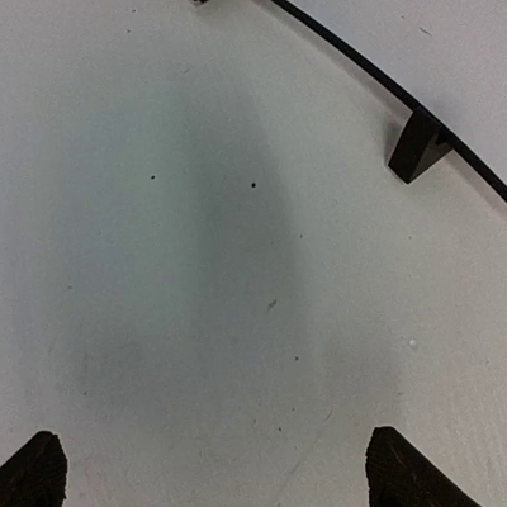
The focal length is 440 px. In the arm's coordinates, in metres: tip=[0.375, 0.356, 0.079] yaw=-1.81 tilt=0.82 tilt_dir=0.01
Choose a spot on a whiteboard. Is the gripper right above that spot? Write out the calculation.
Whiteboard: at (500, 27)
Where the gripper would land: (271, 419)
Error right in the image ≈ 0.098 m
Error up in the image ≈ 0.125 m
Image right, in the arm's axes = (cos(yaw), sin(yaw)) = (cos(-1.81), sin(-1.81)) = (-0.237, -0.972)
Image up, in the arm's axes = (-sin(yaw), cos(yaw)) = (0.972, -0.237)
Move = error right × image right + error up × image up = 0.098 × (-0.237, -0.972) + 0.125 × (0.972, -0.237) = (0.098, -0.125) m
New position = tip + move = (0.375, 0.356) + (0.098, -0.125) = (0.473, 0.231) m
Distance to move = √(0.098² + (-0.125)²) = 0.159 m
Lined up (within 0.02 m)? 0.159 ≥ 0.02, so no
